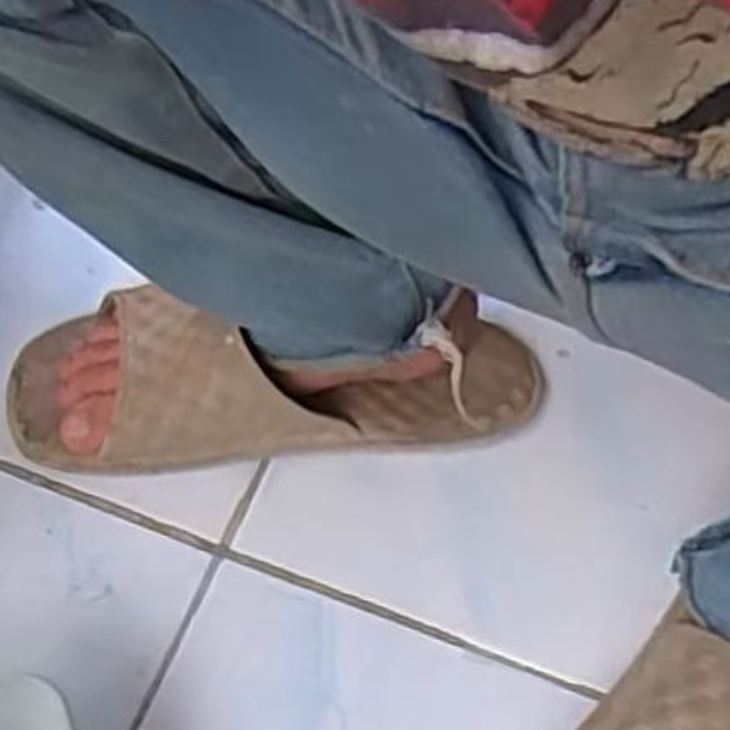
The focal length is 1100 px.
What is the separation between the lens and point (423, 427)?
573mm

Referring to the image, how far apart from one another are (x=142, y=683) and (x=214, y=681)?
0.03 m

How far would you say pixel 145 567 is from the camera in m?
0.51

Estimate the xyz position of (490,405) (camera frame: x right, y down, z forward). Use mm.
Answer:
(61, 22, 577)

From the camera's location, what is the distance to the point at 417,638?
1.660 ft

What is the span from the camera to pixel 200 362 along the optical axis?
51.8 centimetres

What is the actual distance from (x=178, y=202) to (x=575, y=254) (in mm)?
157

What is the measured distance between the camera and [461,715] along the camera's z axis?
485 mm

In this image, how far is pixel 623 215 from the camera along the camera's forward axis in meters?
0.38

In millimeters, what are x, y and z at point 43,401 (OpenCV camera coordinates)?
(-161, 17, 541)

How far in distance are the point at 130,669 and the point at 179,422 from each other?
4.58 inches

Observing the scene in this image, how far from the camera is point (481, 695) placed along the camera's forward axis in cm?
49.2

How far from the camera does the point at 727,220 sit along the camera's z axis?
360mm

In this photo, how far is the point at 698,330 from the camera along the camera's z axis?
38.0 centimetres

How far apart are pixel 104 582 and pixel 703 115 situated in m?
0.34

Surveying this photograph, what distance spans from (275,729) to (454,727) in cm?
7.9

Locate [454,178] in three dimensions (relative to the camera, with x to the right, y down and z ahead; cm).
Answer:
(2.8, -6.1, 39.2)
